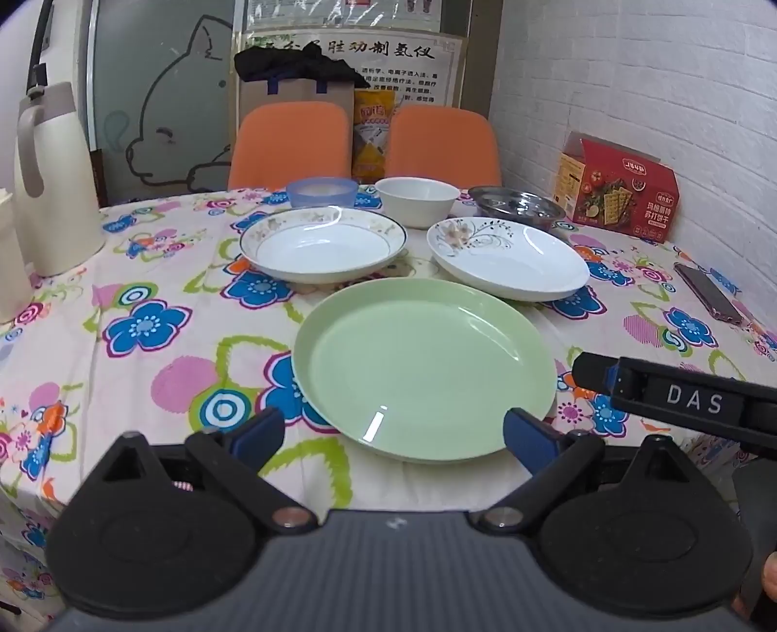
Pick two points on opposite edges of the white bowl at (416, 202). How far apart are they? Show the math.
Actual span ≈ 9.1 cm
Edge pixels: (381, 199), (452, 205)
Span in pixels = √((452 − 381)² + (205 − 199)²) = 71 px
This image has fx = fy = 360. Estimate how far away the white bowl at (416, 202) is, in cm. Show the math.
Distance = focal length × actual span / span in pixels = 360 × 9.1 / 71 = 46.1 cm
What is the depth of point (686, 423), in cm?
8.7
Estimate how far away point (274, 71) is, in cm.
98.6
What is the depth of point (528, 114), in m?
1.058
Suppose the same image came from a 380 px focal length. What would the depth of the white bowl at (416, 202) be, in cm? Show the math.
Distance = focal length × actual span / span in pixels = 380 × 9.1 / 71 = 48.7 cm
